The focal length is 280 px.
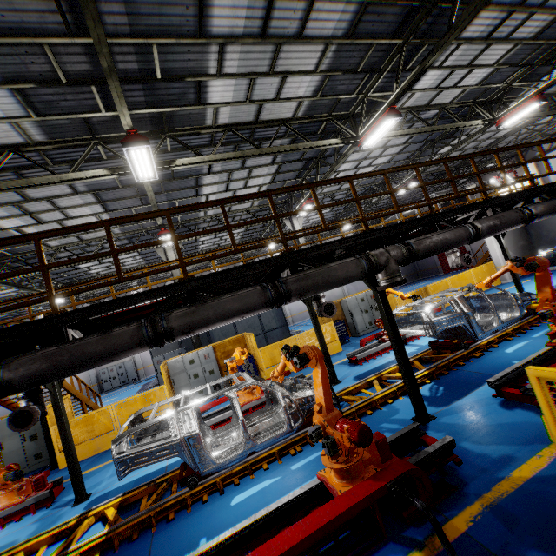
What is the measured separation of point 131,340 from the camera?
4035 mm

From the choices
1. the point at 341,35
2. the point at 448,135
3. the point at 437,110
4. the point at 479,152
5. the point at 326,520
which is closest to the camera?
the point at 326,520

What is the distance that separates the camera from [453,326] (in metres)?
7.86

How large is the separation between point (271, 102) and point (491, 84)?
998 cm

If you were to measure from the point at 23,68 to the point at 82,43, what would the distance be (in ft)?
4.22

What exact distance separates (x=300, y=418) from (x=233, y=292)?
11.6 feet

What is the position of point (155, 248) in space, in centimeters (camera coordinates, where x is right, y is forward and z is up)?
(-655, 1491, 156)

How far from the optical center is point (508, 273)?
1714cm

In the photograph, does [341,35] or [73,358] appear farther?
[341,35]

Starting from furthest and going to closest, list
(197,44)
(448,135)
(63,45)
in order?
(448,135), (197,44), (63,45)

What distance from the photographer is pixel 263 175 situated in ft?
43.3

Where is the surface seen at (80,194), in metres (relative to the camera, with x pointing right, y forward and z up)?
(-7.08, 9.96, 3.00)

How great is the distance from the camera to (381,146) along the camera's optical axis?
46.8 ft

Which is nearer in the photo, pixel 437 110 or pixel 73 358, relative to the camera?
pixel 73 358

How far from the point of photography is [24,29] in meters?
4.86

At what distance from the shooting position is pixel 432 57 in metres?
7.11

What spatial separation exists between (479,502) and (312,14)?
30.9 feet

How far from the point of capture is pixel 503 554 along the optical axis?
3004 millimetres

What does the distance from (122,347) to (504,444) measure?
618 cm

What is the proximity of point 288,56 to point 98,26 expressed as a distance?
4.64 m

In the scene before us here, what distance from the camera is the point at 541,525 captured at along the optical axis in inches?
125

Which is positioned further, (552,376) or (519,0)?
(519,0)

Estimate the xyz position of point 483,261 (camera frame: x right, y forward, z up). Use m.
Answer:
(20.17, 27.30, 1.66)
